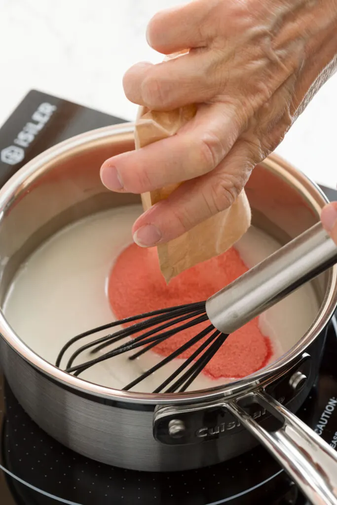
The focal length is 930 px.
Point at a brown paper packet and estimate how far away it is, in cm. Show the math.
Location: (205, 231)
Edges: (154, 111), (209, 258)
Apparent size = sqrt((209 - 154)^2 + (258 - 111)^2) = 157 px
True size ≈ 8.4 cm
Depth = focal length * true size / apparent size = 930 * 8.4 / 157 = 49.8 cm
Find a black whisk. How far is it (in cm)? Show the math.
Location: (150, 341)
Edges: (59, 354), (226, 336)
Apparent size = sqrt((226 - 59)^2 + (354 - 336)^2) = 168 px
True size ≈ 8.9 cm
Depth = focal length * true size / apparent size = 930 * 8.9 / 168 = 49.3 cm
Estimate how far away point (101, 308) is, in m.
0.58
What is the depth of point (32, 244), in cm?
61.5
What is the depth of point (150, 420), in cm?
45.0
